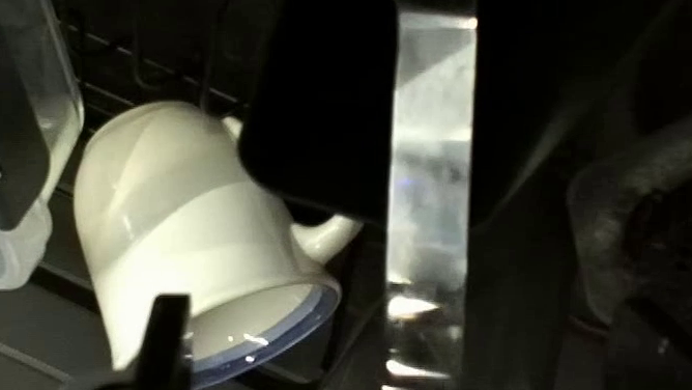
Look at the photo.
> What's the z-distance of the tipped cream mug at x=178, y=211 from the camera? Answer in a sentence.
Seen from the camera, the tipped cream mug at x=178, y=211 lies at a depth of 26.1 centimetres.
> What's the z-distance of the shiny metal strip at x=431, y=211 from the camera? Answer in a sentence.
Seen from the camera, the shiny metal strip at x=431, y=211 lies at a depth of 15.7 centimetres.
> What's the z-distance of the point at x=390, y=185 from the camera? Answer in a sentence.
Seen from the camera, the point at x=390, y=185 lies at a depth of 15.7 centimetres.
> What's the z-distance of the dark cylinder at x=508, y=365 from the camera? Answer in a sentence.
Seen from the camera, the dark cylinder at x=508, y=365 lies at a depth of 28.7 centimetres.
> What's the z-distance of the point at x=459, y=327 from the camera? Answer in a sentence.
Seen from the camera, the point at x=459, y=327 lies at a depth of 16.1 centimetres.
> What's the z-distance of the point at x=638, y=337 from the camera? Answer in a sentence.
Seen from the camera, the point at x=638, y=337 lies at a depth of 15.4 centimetres.
